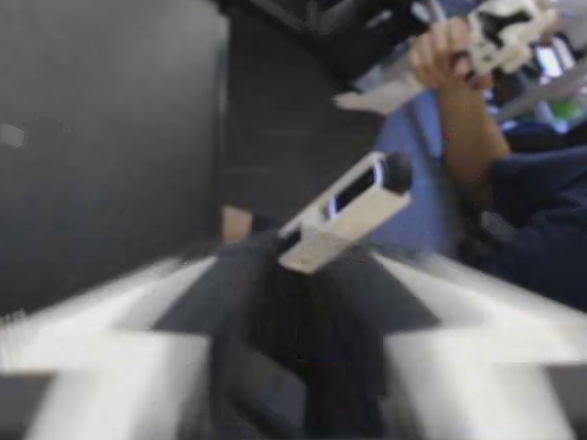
Question: Is it more than 400 mm from the camera to the spot at pixel (225,27)? Reply YES or NO.
Answer: YES

Question: Depth to the spot at pixel (289,149), please. Answer in mm. Just the number.
Answer: 799

Question: So how far away from us is the spot at pixel (54,230) in this picture in mm? Just the number.
Answer: 542

Question: Verify: the spot at pixel (103,52) has smaller depth from the camera than the spot at pixel (53,242). Reply YES or NO.
Answer: NO

Question: Please estimate how far the spot at pixel (225,27) lies from the spot at pixel (54,230). Answer in mm. Just the number.
Answer: 385

Question: Checking: how far is the spot at pixel (34,142) from my camera right now in mm? Just the number.
Answer: 564

